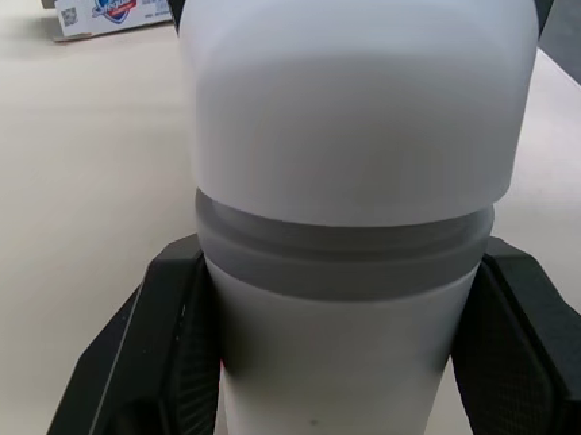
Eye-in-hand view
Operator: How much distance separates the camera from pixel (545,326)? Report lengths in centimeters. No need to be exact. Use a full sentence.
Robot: Relative to the camera, pixel (545,326) sits at a depth of 6 centimeters.
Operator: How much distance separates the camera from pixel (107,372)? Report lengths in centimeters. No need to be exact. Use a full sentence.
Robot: Relative to the camera, pixel (107,372) sits at a depth of 6 centimeters.
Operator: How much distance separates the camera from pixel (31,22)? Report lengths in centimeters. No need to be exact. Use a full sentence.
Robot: Relative to the camera, pixel (31,22) sits at a depth of 38 centimeters.
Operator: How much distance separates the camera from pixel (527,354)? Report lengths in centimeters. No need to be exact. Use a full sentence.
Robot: Relative to the camera, pixel (527,354) sits at a depth of 6 centimeters.
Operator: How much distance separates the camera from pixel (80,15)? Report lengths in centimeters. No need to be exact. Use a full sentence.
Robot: Relative to the camera, pixel (80,15) sits at a depth of 34 centimeters.
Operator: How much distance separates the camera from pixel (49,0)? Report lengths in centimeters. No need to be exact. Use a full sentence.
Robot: Relative to the camera, pixel (49,0) sits at a depth of 33 centimeters.
